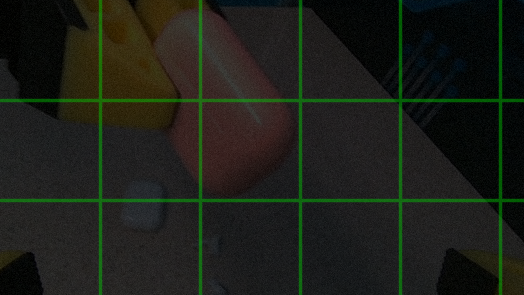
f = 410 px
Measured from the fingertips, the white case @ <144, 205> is 36.1 centimetres away.
